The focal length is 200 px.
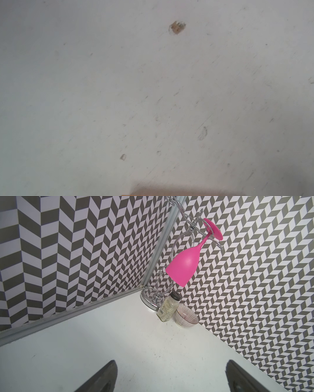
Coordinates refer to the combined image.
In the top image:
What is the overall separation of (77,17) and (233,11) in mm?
111

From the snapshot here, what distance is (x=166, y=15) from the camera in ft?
0.500

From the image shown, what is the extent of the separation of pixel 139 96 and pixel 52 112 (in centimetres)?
5.4

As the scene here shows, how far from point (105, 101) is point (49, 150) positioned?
41 mm

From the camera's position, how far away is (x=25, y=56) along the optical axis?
5.77 inches

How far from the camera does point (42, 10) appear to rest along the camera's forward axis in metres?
0.165

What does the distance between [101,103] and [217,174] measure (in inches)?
3.07

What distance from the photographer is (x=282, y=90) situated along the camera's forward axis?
0.117 meters

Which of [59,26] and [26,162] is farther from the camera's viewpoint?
[59,26]

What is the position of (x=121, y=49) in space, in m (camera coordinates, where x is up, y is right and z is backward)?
(0.029, -0.022, -0.142)

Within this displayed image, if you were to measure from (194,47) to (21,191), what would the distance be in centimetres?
13.0

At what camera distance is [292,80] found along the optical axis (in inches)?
4.71

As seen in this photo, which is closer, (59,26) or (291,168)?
(291,168)

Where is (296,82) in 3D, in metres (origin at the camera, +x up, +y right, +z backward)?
(0.009, 0.087, -0.119)

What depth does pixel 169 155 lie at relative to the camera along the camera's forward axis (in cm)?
10.5

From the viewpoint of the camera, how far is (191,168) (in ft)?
0.331

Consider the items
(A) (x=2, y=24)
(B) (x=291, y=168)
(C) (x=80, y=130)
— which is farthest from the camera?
(A) (x=2, y=24)

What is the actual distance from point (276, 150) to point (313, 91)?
0.147ft

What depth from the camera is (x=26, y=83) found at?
0.447 feet

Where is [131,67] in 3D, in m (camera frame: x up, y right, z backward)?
(0.017, -0.015, -0.135)

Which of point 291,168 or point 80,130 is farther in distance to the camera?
point 80,130

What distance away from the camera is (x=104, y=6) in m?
0.161

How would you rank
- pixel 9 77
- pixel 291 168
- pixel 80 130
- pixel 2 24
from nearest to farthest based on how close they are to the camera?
1. pixel 291 168
2. pixel 80 130
3. pixel 9 77
4. pixel 2 24
